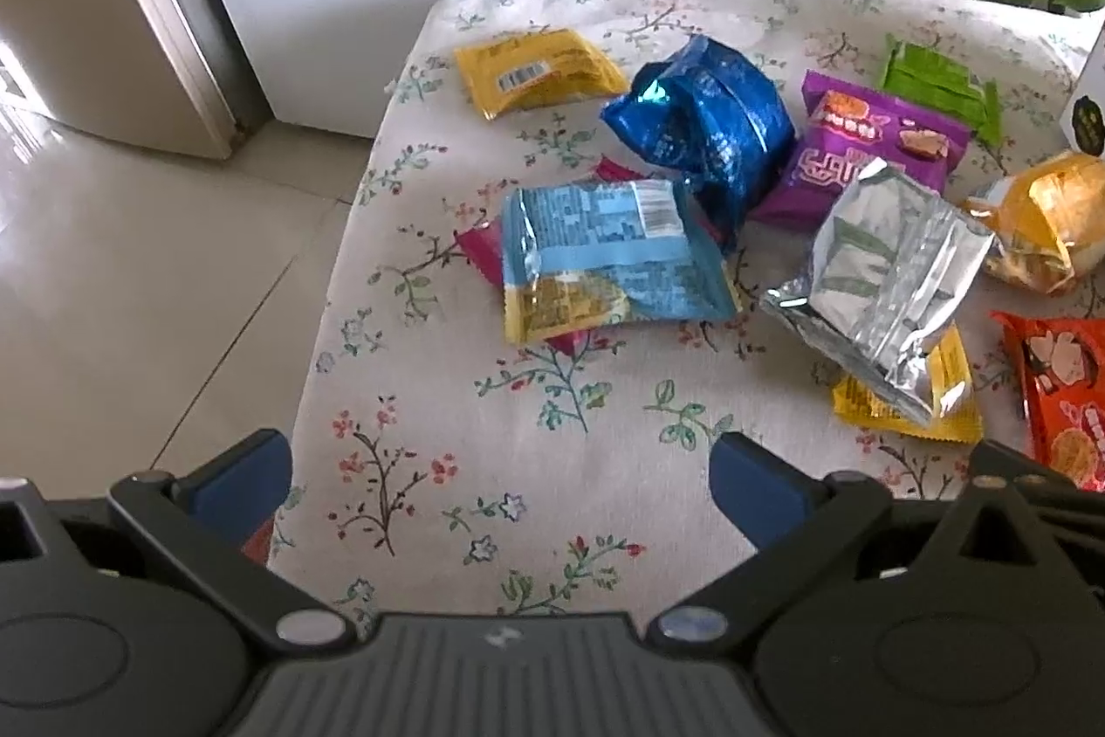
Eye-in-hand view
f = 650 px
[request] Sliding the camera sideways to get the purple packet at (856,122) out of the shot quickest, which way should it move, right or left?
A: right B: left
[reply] B
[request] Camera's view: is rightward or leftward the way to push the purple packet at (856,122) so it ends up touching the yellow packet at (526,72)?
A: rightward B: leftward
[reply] B
